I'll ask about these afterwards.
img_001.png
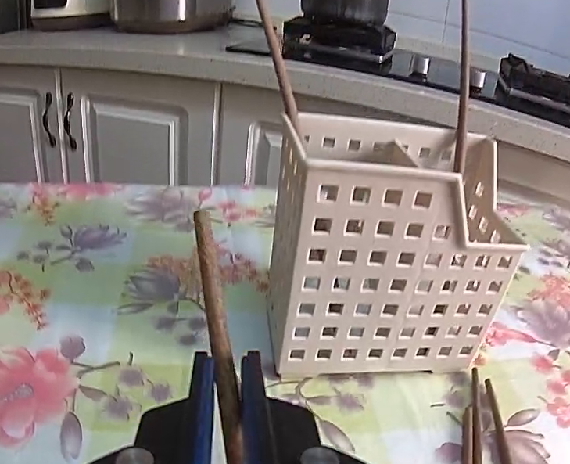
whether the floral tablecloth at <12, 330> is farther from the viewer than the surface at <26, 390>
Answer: Yep.
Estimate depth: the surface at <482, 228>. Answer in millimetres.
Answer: 319
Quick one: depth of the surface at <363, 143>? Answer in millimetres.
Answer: 309
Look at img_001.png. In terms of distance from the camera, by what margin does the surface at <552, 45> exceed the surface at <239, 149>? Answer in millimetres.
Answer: 208
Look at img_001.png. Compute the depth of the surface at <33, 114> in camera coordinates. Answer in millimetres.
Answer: 992
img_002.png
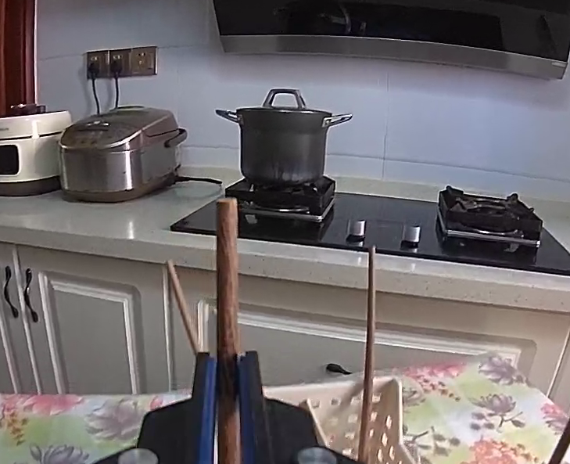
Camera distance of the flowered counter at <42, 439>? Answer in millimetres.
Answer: 444
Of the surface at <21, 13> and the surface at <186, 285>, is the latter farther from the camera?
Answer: Nope.
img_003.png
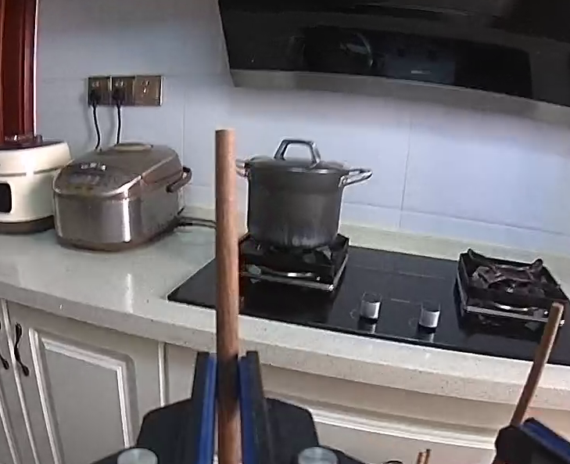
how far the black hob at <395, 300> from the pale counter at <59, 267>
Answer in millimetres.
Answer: 684
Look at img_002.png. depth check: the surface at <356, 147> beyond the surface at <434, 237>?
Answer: Yep.
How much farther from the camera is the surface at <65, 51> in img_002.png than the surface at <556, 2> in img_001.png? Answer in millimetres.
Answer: 403
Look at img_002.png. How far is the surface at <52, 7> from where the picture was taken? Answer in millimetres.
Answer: 1393
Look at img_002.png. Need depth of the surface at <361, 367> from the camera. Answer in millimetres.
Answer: 843
